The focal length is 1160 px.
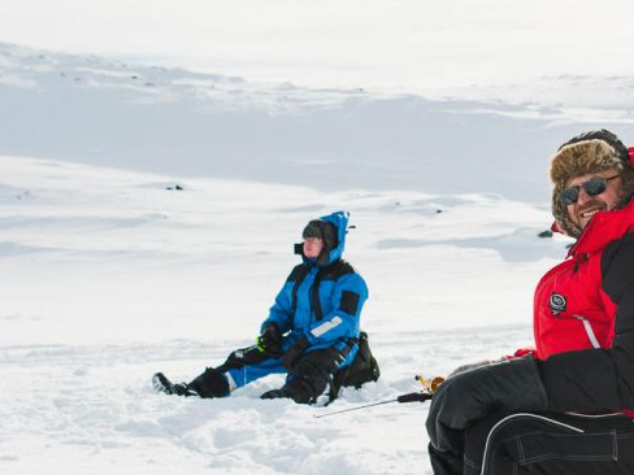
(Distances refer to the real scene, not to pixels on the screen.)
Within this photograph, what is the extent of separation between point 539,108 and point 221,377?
178 feet

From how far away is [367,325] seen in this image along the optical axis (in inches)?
526

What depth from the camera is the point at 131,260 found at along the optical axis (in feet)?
70.8

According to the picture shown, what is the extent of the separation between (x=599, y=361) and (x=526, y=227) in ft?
73.8

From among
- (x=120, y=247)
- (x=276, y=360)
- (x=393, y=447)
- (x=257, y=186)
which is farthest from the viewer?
(x=257, y=186)

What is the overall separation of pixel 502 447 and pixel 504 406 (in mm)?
131

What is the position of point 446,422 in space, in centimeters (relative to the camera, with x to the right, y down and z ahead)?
(41, 57, 362)

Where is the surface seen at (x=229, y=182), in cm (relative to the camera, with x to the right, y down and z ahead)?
(-287, -187, 3960)

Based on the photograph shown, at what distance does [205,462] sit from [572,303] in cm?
280

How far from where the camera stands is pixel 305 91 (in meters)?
64.4

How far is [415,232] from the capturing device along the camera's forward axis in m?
25.7

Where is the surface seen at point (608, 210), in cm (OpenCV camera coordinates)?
(89, -8, 347)

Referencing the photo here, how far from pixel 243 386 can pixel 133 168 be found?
34.4 m

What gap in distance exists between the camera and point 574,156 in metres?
3.52

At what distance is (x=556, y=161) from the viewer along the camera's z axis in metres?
3.62

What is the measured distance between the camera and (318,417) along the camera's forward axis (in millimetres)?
6922

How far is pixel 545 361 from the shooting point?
340 cm

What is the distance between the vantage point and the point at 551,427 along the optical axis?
3548 mm

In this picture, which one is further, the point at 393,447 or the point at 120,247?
the point at 120,247

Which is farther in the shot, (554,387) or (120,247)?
(120,247)

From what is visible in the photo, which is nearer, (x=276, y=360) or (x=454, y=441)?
(x=454, y=441)

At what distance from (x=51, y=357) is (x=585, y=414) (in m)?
8.31

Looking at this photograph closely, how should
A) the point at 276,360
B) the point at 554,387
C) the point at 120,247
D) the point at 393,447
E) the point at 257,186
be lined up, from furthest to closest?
the point at 257,186 → the point at 120,247 → the point at 276,360 → the point at 393,447 → the point at 554,387
